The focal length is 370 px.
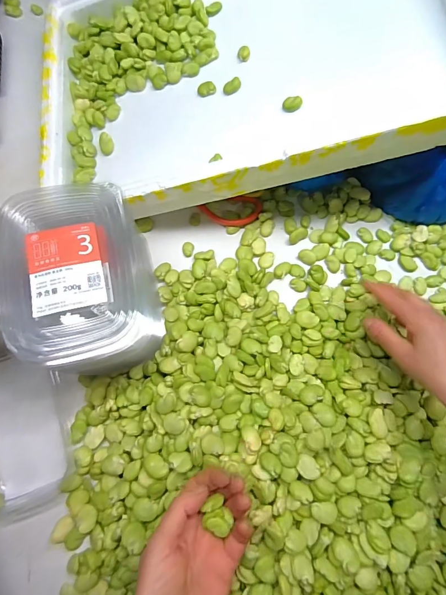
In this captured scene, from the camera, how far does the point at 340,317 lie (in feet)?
1.504

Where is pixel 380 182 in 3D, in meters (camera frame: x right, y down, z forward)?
(0.210, -0.155, 0.473)

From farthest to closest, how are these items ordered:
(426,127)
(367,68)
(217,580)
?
1. (367,68)
2. (426,127)
3. (217,580)

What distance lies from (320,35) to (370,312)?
0.358 m

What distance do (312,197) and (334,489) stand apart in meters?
0.358

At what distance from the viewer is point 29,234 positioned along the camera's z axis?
0.333m

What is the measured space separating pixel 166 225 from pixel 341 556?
1.362 feet

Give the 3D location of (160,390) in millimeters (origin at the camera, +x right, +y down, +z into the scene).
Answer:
(-70, 103, 423)

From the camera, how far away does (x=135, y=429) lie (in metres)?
0.423

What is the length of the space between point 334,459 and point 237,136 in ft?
1.220

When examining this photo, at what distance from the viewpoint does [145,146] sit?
1.551ft

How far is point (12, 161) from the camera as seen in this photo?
56.5 centimetres

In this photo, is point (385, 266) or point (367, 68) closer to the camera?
point (367, 68)

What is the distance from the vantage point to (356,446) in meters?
0.375

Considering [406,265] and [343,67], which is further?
[406,265]

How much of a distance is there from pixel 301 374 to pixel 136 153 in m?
0.350

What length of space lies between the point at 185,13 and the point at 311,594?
0.679 meters

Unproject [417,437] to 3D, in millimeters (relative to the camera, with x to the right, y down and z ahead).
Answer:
(210, 148, 402)

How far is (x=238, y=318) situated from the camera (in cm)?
46.0

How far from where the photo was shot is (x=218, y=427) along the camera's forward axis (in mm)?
401

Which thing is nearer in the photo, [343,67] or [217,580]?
[217,580]

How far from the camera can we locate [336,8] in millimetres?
442

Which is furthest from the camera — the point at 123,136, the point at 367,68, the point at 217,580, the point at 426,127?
the point at 123,136
